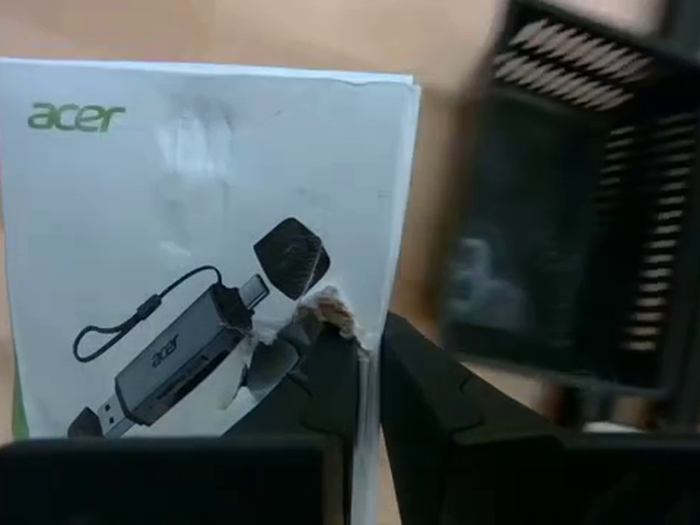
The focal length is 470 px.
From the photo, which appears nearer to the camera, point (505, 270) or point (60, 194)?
point (60, 194)

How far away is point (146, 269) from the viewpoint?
0.104 meters

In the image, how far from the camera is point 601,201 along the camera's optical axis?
0.263 meters

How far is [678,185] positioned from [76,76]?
249 mm

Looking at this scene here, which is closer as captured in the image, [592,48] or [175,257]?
[175,257]

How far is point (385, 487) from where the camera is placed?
9.37 inches

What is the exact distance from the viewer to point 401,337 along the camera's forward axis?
0.094 meters

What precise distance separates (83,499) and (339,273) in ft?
0.232

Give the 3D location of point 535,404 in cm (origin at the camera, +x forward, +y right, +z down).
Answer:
(26.0, 10.0, 7.7)

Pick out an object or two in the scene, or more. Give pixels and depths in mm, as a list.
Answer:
- small white printed card (187, 235): 102 mm

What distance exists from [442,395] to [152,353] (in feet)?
0.230

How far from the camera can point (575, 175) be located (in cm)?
26.3

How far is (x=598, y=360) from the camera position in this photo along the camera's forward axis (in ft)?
0.794

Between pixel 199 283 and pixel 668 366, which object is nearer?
pixel 199 283

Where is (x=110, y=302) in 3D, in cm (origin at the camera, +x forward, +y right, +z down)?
(10.5, -5.5, 0.9)

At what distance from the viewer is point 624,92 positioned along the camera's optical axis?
245mm

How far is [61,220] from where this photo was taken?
3.95 inches
